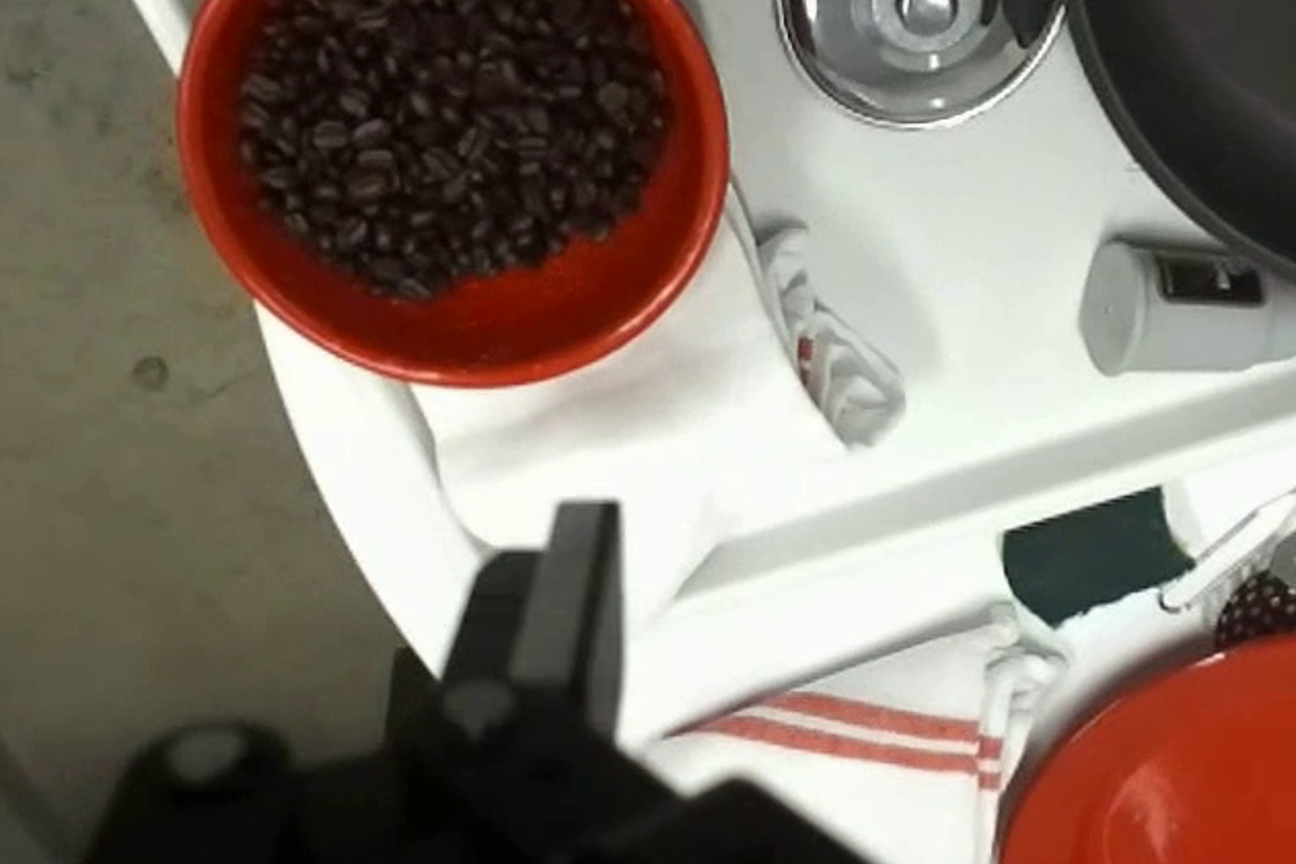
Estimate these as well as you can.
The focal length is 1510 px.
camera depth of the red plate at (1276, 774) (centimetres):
64.2
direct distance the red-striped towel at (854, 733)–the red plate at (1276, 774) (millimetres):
185
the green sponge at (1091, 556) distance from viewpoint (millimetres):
572
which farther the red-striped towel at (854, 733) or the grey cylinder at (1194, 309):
red-striped towel
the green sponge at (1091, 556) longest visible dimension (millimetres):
64
